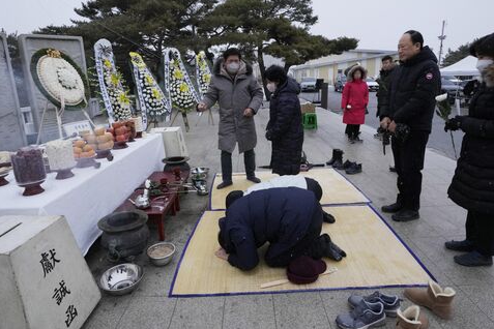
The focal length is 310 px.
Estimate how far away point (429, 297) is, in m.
2.03
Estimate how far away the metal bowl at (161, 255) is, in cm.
271.6
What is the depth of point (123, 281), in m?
2.40
